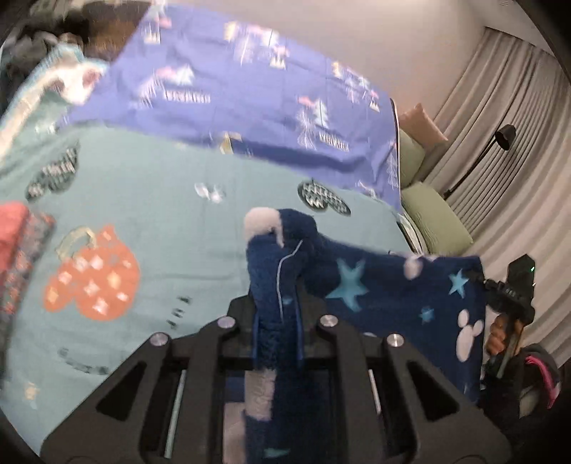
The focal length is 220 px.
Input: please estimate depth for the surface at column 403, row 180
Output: 125.6 cm
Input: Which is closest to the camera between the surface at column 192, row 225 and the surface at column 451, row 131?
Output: The surface at column 192, row 225
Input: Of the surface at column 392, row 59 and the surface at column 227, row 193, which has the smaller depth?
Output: The surface at column 227, row 193
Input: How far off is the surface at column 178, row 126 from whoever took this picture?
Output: 52.4 cm
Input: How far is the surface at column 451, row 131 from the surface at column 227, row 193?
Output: 169.1 cm
